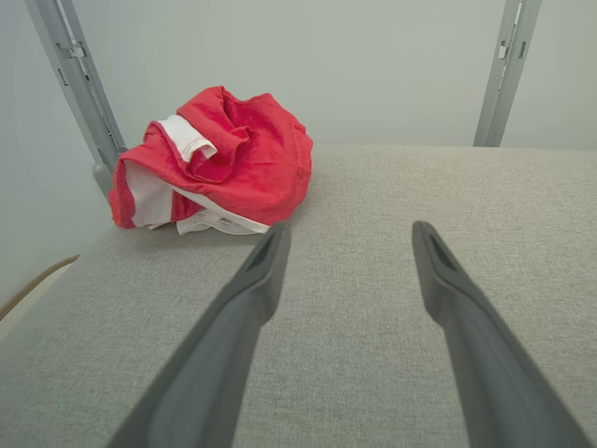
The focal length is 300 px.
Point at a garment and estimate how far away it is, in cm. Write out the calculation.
Location: (216, 173)
Opposite edges: (121, 154), (310, 167)
Size in pixels = sqrt((310 - 121)**2 + (167 - 154)**2) = 189 px
True size ~ 16.1 cm
Distance from the camera = focal length * true size / size in pixels = 300 * 16.1 / 189 = 25.6 cm
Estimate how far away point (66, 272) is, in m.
0.296
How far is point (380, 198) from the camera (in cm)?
35.4
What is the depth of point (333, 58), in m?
0.710
